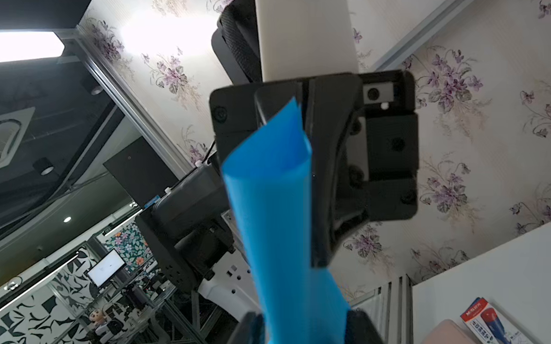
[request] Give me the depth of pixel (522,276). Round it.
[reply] approximately 49 cm
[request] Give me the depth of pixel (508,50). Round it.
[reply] approximately 50 cm
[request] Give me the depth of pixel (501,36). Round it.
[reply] approximately 50 cm
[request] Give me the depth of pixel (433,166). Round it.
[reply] approximately 62 cm
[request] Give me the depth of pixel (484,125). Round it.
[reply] approximately 56 cm
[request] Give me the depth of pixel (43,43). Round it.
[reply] approximately 69 cm
